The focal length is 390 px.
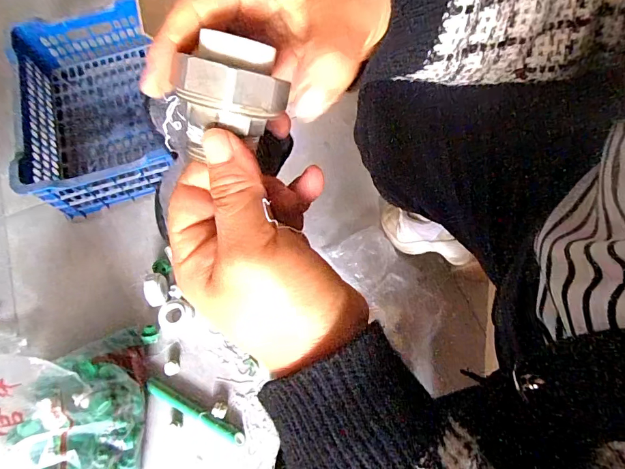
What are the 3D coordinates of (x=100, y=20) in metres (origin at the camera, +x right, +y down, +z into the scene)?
(-0.440, -0.445, 0.817)

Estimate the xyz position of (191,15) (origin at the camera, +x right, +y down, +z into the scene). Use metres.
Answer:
(-0.052, -0.094, 0.169)

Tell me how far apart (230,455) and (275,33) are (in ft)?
2.128

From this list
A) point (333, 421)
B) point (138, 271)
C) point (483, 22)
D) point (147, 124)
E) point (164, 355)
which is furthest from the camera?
point (147, 124)

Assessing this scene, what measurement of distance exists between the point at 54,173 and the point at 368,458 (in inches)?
33.18

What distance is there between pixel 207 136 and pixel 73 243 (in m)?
0.770

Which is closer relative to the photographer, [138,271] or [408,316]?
[408,316]

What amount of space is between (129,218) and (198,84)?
72.0 centimetres

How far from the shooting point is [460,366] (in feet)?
2.149

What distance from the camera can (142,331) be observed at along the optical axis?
701 millimetres

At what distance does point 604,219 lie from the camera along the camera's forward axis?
0.192m

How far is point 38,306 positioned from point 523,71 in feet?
2.832

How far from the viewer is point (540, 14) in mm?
234

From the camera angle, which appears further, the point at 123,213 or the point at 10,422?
the point at 123,213

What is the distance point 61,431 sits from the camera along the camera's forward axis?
1.798ft

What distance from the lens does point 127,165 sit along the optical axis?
2.313ft

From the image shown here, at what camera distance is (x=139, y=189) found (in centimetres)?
77.6

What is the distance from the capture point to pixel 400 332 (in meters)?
0.663

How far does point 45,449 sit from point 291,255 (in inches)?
23.97

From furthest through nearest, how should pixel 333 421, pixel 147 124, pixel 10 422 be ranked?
pixel 147 124 → pixel 10 422 → pixel 333 421

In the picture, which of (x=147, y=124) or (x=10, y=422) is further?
(x=147, y=124)

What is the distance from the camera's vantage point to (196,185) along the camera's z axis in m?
0.176

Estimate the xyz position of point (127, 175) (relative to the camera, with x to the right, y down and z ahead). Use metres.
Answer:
(-0.343, -0.109, 0.730)
